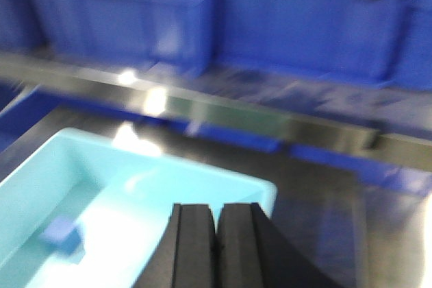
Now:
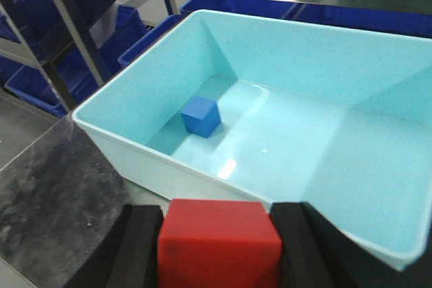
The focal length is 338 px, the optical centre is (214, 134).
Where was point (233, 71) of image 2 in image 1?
[96, 181]
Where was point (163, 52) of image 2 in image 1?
[21, 178]
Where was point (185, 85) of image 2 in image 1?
[47, 200]
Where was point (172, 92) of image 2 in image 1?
[32, 211]
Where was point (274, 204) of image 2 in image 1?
on the gripper
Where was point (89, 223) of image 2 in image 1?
out of view
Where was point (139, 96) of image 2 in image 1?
out of view
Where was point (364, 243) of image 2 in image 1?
out of view
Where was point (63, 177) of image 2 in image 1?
out of view
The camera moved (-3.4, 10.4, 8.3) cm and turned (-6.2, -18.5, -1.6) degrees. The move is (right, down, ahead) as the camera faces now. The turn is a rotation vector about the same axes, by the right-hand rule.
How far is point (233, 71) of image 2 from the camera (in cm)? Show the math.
Match in image 1: (96, 181)
Lens distortion: small
Without the rotation = (96, 181) rotated by (6.2, 18.5, 1.6) degrees = (209, 141)
Shift in y = 141 - 71 = 70 px
Pixels from centre = 141 - 134 = 7 px
Depth = (focal length × move down - pixels from centre × move ahead) / shift = (338 × 10.4 - 7 × 8.3) / 70 = (3515.2 - 58.1) / 70 = 3457.1 / 70 = 49.4 cm
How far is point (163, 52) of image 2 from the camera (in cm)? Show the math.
Match in image 1: (21, 178)
Lens distortion: small
Without the rotation = (21, 178) rotated by (6.2, 18.5, 1.6) degrees = (147, 135)
Shift in y = 135 - 52 = 83 px
Pixels from centre = 135 - 134 = 1 px
Depth = (focal length × move down - pixels from centre × move ahead) / shift = (338 × 10.4 - 1 × 8.3) / 83 = (3515.2 - 8.3) / 83 = 3506.9 / 83 = 42.3 cm
